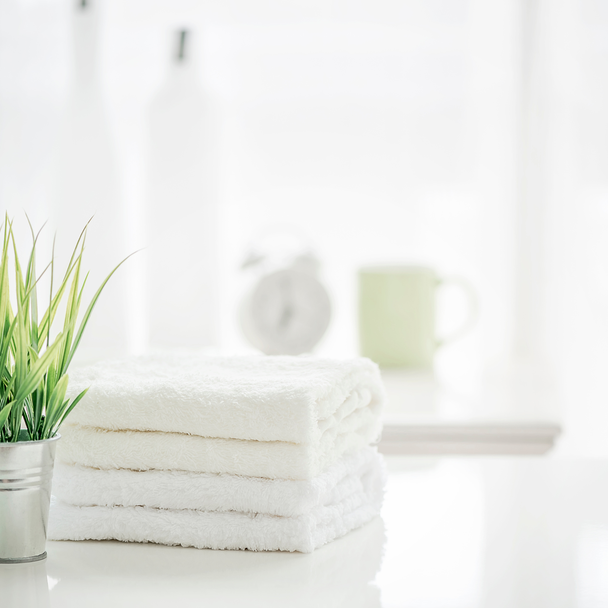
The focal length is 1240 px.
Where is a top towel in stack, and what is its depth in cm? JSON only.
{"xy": [222, 414], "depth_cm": 102.5}
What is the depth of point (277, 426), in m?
1.015
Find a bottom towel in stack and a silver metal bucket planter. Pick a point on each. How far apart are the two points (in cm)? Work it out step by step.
Bottom towel in stack: pixel (217, 507), depth ≈ 104.4 cm
Silver metal bucket planter: pixel (7, 497), depth ≈ 98.5 cm
Gap in the image plane ≈ 16.2 cm
Depth gap = 104.4 − 98.5 = 5.9 cm
Distance = √(gap in the image plane² + depth gap²) = √(16.2² + 5.9²) = 17.2 cm
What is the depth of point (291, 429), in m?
1.013
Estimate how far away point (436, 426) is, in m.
1.562
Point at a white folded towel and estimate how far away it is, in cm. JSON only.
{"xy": [222, 523], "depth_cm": 104.2}
